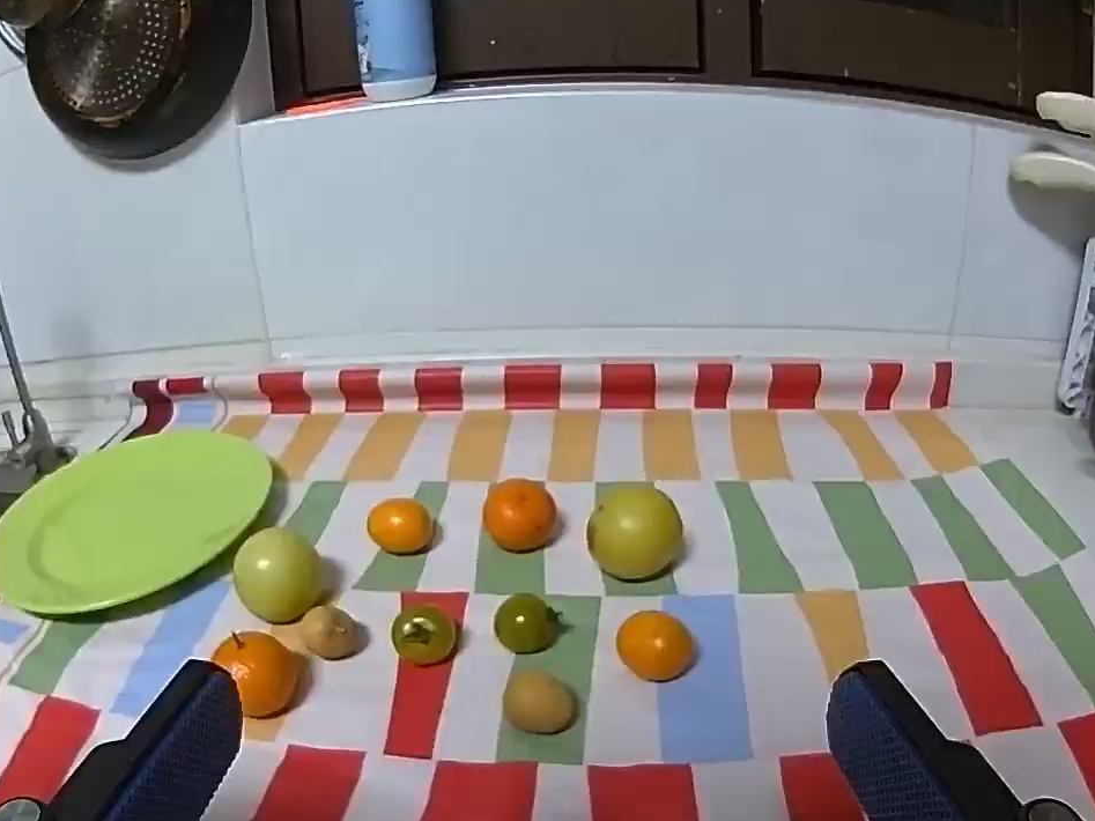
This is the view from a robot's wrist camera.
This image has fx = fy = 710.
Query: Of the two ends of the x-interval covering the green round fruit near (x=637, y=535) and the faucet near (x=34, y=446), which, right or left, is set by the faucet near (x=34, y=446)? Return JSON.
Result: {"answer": "left"}
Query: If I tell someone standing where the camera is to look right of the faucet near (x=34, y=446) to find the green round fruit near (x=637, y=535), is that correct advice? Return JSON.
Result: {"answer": "yes"}
